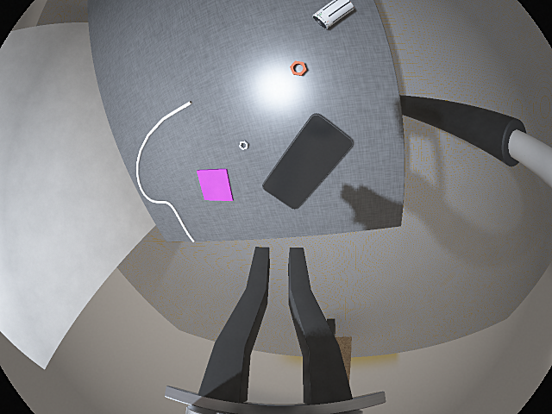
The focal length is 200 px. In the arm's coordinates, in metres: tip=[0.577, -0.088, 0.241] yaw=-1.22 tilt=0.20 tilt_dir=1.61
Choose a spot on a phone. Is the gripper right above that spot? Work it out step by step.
Phone: pixel (307, 161)
Going straight down, the gripper lands at: (306, 157)
Gap right in the picture ~ 0.002 m
Gap up in the picture ~ -0.006 m
Picture right, in the arm's axes = (cos(yaw), sin(yaw)) = (cos(-1.22), sin(-1.22)) = (0.344, -0.939)
Picture up, in the arm's axes = (-sin(yaw), cos(yaw)) = (0.939, 0.344)
Move = gap right * picture right + gap up * picture up = 0.002 * (0.344, -0.939) + (-0.006) * (0.939, 0.344) = (-0.005, -0.004) m
Goal = tip + move = (0.577, -0.088) + (-0.005, -0.004) = (0.572, -0.092) m
Length of the move = sqrt((-0.005)**2 + (-0.004)**2) = 0.006 m
Lined up (within 0.02 m)? 0.006 < 0.02, so yes
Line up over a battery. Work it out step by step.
Battery: pixel (333, 12)
Going straight down, the gripper lands at: (306, 157)
Gap right in the picture ~ 0.029 m
Gap up in the picture ~ 0.207 m
Picture right, in the arm's axes = (cos(yaw), sin(yaw)) = (cos(-1.22), sin(-1.22)) = (0.344, -0.939)
Picture up, in the arm's axes = (-sin(yaw), cos(yaw)) = (0.939, 0.344)
Move = gap right * picture right + gap up * picture up = 0.029 * (0.344, -0.939) + 0.207 * (0.939, 0.344) = (0.204, 0.044) m
Goal = tip + move = (0.577, -0.088) + (0.204, 0.044) = (0.781, -0.044) m
Length of the move = sqrt(0.204**2 + 0.044**2) = 0.209 m
Already lined up (within 0.02 m)? 0.209 >= 0.02, so no
